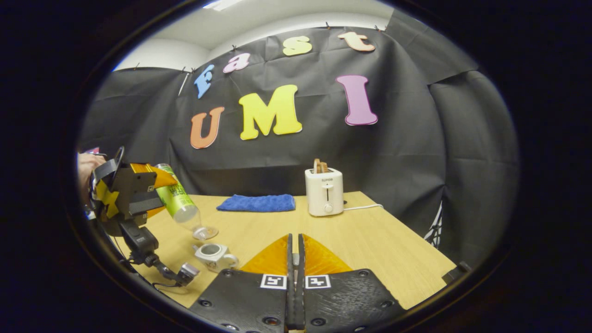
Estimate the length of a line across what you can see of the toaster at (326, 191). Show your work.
True span ≈ 12.5 cm
Edge pixels: (306, 193), (342, 191)
Span in the image = √((342 - 306)² + (193 - 191)²) = 36 px
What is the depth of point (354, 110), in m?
0.592
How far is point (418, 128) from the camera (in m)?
0.507
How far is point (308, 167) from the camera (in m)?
0.714
